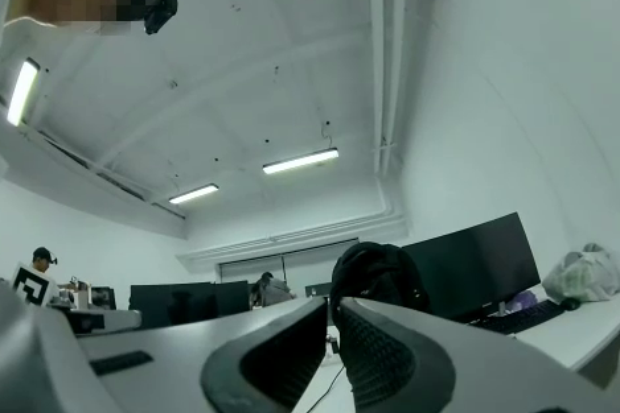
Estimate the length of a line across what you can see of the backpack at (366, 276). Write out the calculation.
Physical size ≈ 29.4 cm
Edge pixels: (332, 276), (419, 278)
Size in pixels = √((419 - 332)² + (278 - 276)²) = 87 px
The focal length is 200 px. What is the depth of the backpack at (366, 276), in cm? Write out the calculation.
Depth = focal length · physical size / size in pixels = 200 · 29.4 / 87 = 67.6 cm
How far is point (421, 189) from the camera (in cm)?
263.6
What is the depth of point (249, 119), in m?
2.61
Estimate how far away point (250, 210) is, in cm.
415.3
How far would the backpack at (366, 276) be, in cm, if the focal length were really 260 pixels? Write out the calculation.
Depth = focal length · physical size / size in pixels = 260 · 29.4 / 87 = 87.9 cm
